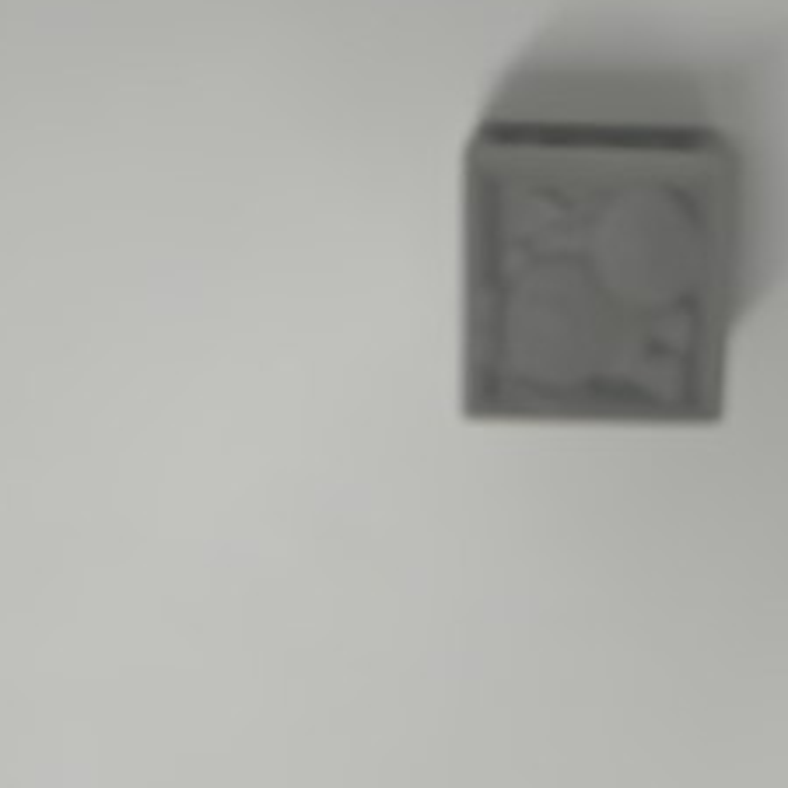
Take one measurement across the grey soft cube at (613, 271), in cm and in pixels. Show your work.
True size ~ 5.2 cm
Edge pixels: (467, 271), (726, 271)
Size in pixels = 726 - 467 = 259 px
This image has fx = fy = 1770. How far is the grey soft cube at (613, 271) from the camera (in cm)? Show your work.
Distance from the camera = focal length * true size / size in pixels = 1770 * 5.2 / 259 = 35.5 cm
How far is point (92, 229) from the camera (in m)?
0.400
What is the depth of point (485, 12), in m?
0.384
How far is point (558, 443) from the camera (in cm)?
41.3
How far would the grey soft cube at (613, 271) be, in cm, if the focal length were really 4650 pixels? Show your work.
Distance from the camera = focal length * true size / size in pixels = 4650 * 5.2 / 259 = 93.4 cm
